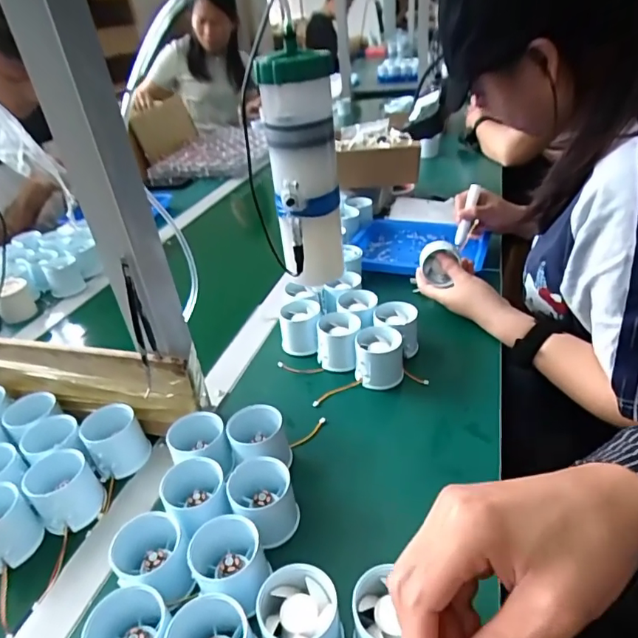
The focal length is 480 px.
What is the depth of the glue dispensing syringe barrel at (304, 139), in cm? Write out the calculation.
Edges: (289, 23), (306, 285)
Real span ~ 21.3 cm
Apparent span = sqrt((306 - 289)**2 + (285 - 23)**2) = 263 px
Distance from the camera = focal length * real span / apparent span = 480 * 21.3 / 263 = 38.9 cm
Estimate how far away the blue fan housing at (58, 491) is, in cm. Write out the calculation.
Edges: (43, 458), (86, 527)
Real span ~ 7.3 cm
Apparent span = sqrt((86 - 43)**2 + (527 - 458)**2) = 81 px
Distance from the camera = focal length * real span / apparent span = 480 * 7.3 / 81 = 43.3 cm
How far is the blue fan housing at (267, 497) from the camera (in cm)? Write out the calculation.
Edges: (251, 458), (275, 548)
Real span ~ 7.7 cm
Apparent span = sqrt((275 - 251)**2 + (548 - 458)**2) = 93 px
Distance from the camera = focal length * real span / apparent span = 480 * 7.7 / 93 = 39.7 cm
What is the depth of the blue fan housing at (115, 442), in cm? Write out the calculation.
Edges: (97, 408), (132, 474)
Real span ~ 7.4 cm
Apparent span = sqrt((132 - 97)**2 + (474 - 408)**2) = 75 px
Distance from the camera = focal length * real span / apparent span = 480 * 7.4 / 75 = 47.4 cm
